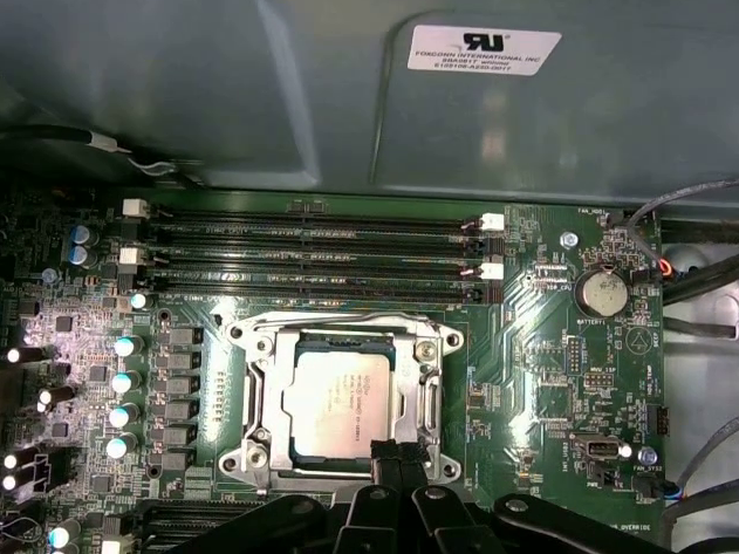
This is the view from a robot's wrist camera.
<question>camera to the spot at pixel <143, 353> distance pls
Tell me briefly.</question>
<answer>Depth: 19.9 cm.</answer>
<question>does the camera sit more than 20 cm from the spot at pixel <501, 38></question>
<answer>No.</answer>
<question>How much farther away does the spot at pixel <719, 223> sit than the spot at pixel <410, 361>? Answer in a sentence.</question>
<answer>My estimate is 3.2 cm.</answer>
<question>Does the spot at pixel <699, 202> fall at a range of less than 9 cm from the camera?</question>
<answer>No.</answer>
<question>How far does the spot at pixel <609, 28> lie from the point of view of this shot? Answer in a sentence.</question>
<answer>That's 9.0 cm.</answer>
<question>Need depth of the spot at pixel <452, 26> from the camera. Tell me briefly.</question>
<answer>Depth: 9.2 cm.</answer>
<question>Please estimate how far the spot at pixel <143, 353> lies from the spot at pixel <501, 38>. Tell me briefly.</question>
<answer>Just about 18.2 cm.</answer>
